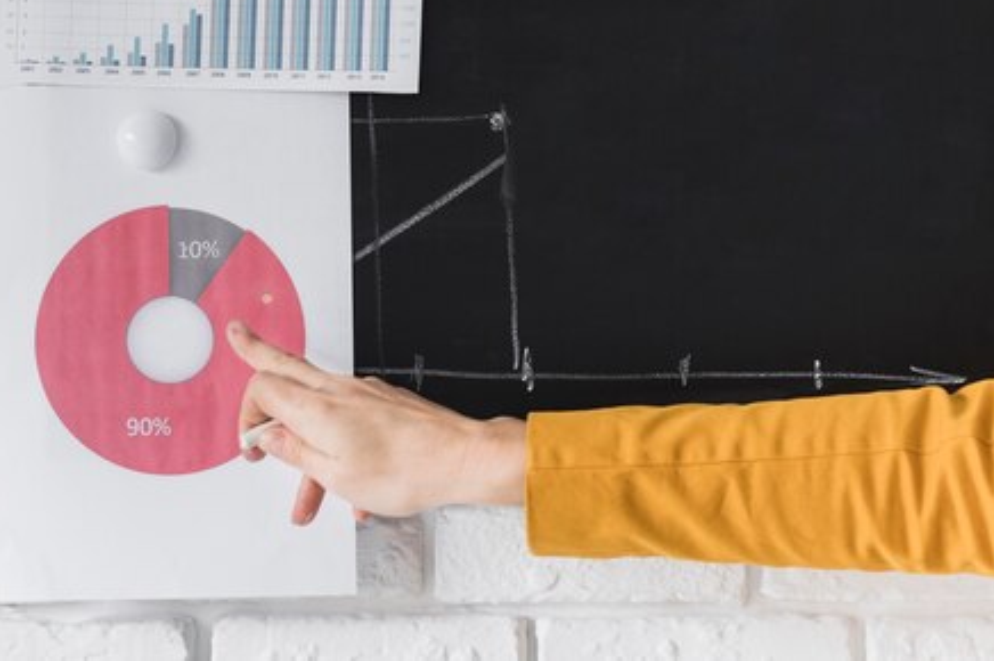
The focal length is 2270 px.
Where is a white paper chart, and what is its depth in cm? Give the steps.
Location: (158, 343)
Opposite edges: (144, 593), (176, 92)
Apparent span = √((176 - 144)² + (593 - 92)²) = 502 px
Physical span ≈ 32.1 cm
Depth = focal length × physical span / apparent span = 2270 × 32.1 / 502 = 145.2 cm
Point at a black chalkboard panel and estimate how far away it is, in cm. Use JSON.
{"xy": [730, 92], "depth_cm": 146.5}
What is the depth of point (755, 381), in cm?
146.3
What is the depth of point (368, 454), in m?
1.362
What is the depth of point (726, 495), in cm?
131.0
